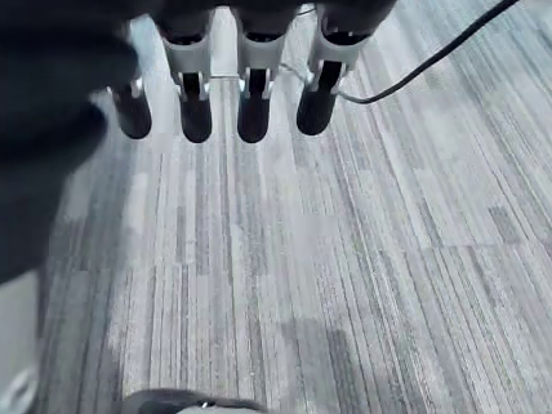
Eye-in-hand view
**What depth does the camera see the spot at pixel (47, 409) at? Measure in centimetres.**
54.5 centimetres

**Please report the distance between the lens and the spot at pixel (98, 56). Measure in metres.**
0.066 metres

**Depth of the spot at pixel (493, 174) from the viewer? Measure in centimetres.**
80.1 centimetres

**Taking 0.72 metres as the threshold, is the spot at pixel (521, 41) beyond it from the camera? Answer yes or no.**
yes

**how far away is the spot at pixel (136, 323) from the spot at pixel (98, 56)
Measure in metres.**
0.623 metres

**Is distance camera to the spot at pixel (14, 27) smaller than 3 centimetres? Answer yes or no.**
no

